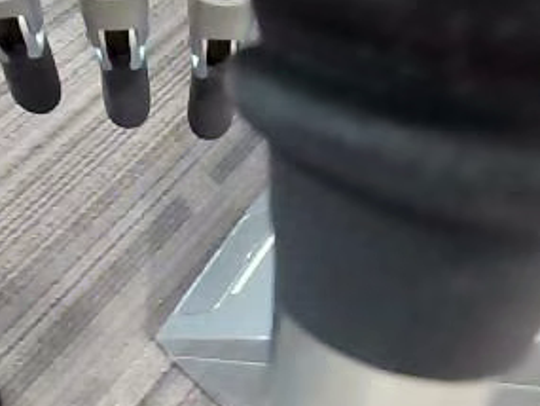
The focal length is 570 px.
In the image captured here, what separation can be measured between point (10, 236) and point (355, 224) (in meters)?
0.550

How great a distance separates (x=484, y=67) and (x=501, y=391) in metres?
0.253

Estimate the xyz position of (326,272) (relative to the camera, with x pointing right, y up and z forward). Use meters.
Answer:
(0.006, -0.007, 0.061)

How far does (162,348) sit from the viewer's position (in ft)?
1.938

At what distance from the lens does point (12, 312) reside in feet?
1.708

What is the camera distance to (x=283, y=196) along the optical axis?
63 mm

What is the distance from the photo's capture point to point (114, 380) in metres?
0.557

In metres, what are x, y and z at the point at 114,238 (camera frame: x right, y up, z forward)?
(-0.168, -0.038, 0.590)

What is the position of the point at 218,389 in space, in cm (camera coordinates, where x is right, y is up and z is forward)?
(-5.4, -18.9, 56.4)

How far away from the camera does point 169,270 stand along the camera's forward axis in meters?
0.615

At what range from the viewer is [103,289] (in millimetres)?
572

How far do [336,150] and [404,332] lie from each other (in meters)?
0.021

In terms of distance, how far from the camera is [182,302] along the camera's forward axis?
61.3 centimetres

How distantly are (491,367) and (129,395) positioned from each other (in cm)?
55.4

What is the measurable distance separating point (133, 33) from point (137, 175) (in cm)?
47.3

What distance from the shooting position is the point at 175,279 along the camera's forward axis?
2.018 feet

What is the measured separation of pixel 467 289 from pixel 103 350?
554mm

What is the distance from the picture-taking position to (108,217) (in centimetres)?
59.1
